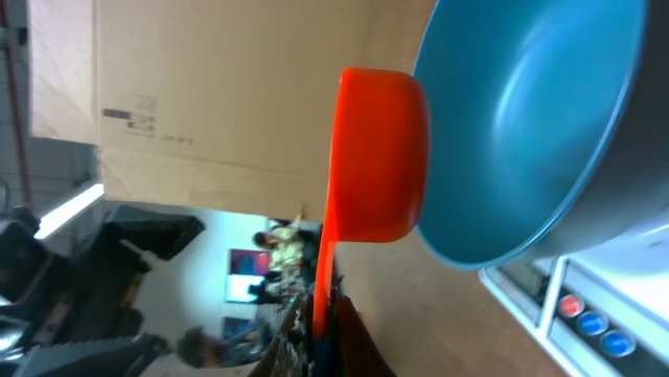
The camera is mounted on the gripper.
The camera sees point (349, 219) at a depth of 3.9 inches.
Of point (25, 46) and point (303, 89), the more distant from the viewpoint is point (25, 46).
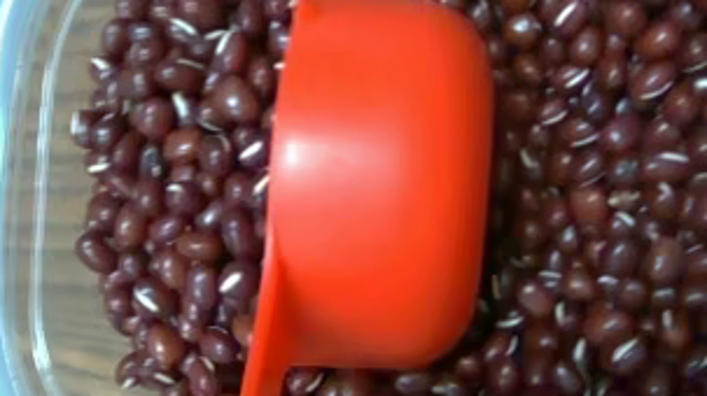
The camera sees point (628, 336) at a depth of 4.7 inches.
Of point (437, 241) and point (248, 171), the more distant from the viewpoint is point (248, 171).
